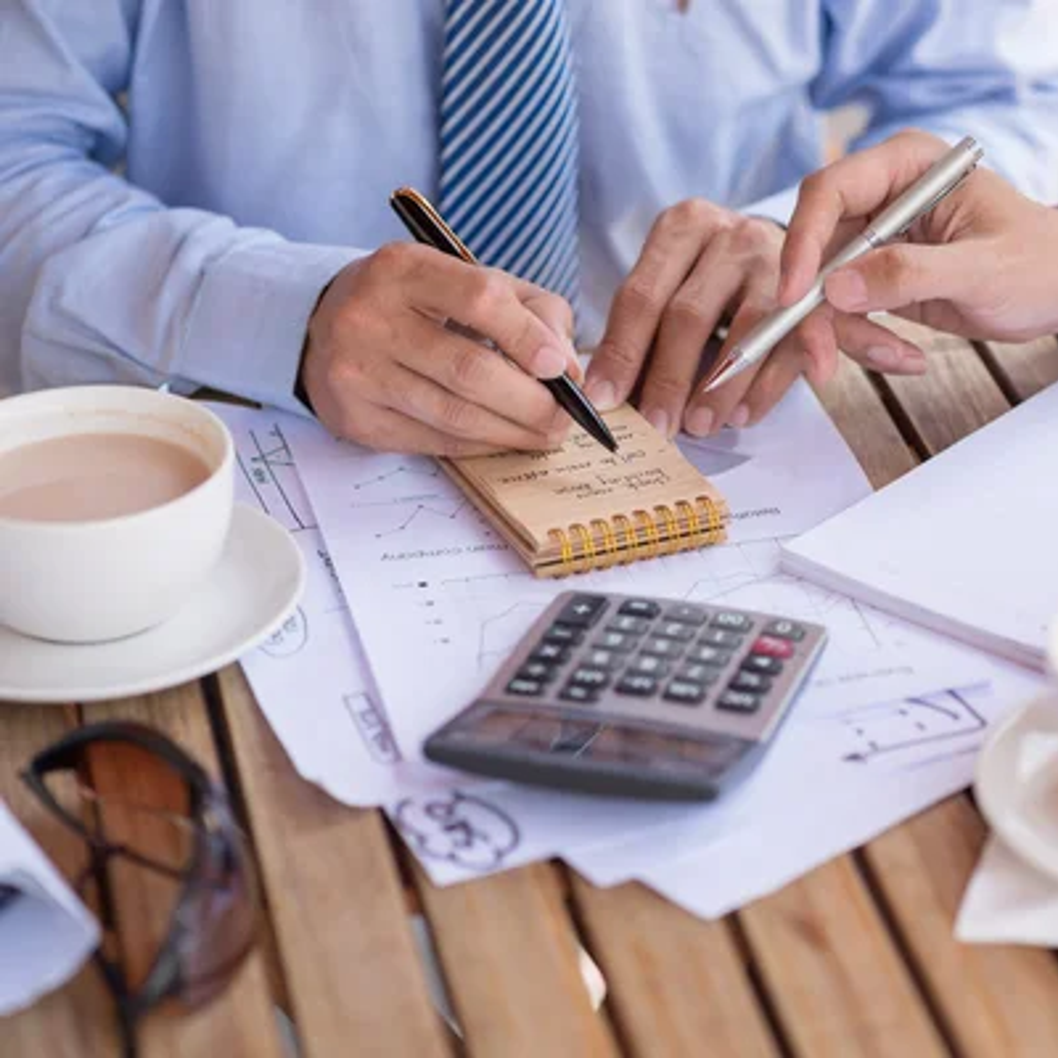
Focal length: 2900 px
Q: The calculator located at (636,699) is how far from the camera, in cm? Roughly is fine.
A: 100 cm
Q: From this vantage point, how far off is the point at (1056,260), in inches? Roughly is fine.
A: 49 in
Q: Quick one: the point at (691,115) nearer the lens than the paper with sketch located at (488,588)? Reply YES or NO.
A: NO
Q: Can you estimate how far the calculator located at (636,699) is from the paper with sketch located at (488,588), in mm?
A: 118 mm
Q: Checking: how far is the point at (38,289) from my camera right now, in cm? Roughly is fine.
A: 127 cm
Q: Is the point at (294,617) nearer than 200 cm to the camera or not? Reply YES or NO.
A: YES
